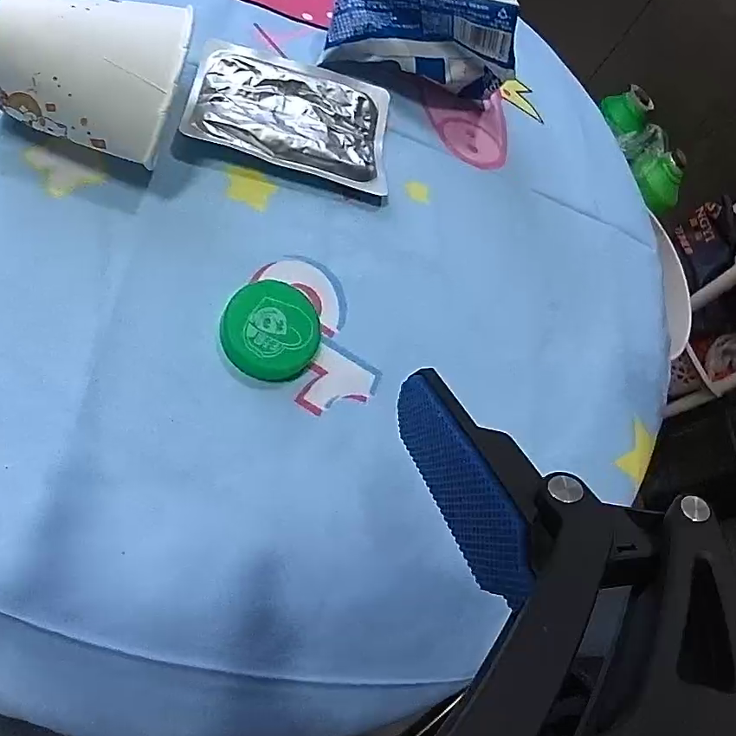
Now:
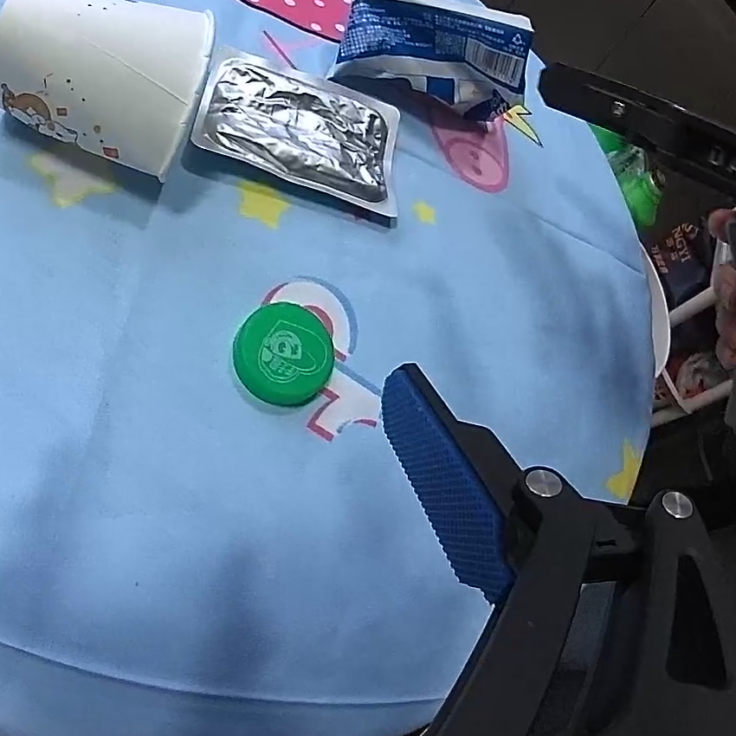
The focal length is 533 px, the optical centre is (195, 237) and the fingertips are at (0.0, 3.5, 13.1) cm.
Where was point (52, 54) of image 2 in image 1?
[38, 55]
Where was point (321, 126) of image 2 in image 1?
[308, 111]
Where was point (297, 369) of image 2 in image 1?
[283, 345]
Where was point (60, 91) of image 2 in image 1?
[48, 88]
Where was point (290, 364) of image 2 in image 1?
[276, 339]
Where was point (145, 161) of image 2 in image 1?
[130, 150]
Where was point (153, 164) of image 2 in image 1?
[138, 153]
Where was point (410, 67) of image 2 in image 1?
[398, 49]
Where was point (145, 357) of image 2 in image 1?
[133, 335]
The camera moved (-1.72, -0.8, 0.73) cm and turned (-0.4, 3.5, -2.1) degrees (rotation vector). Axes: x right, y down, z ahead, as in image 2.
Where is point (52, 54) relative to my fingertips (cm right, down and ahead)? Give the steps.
Match in image 1: (38, 55)
Lens distortion: significant, but it mostly cancels in the depth
Without the rotation = (38, 55) rotated by (0.4, -3.5, 2.1) degrees = (9, 41)
Disparity in x = 9 - 52 = -43 px
Pixels from centre = 9 - 195 = -186 px
Depth = (focal length × move right - pixels from centre × move ahead) / disparity = (533 × (-1.72) - (-186) × 0.73) / (-43) = (-916.76 - (-135.78)) / (-43) = -780.98 / (-43) = 18.2 cm
Right of the camera ≈ -5.2 cm
Down from the camera ≈ -6.7 cm
From the fingertips = (right, down, depth) - fingertips = (-5.2, -6.7, 18.2) - (0.0, 3.5, 13.1) = (-5.2, -10.2, 5.1) cm
Between the fingers? no
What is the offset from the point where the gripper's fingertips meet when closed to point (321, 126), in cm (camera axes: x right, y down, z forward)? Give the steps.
Match in image 1: (308, 111)
Lens distortion: small
Without the rotation = (308, 111) rotated by (0.4, -3.5, 2.1) degrees = (279, 112)
Disparity in x = 279 - 321 = -42 px
Pixels from centre = 279 - 195 = 84 px
Depth = (focal length × move right - pixels from centre × move ahead) / disparity = (533 × (-1.72) - 84 × 0.73) / (-42) = (-916.76 - 61.32) / (-42) = -978.08 / (-42) = 23.3 cm
Right of the camera ≈ 5.7 cm
Down from the camera ≈ -5.0 cm
From the fingertips = (right, down, depth) - fingertips = (5.7, -5.0, 23.3) - (0.0, 3.5, 13.1) = (5.7, -8.5, 10.2) cm
Between the fingers? no
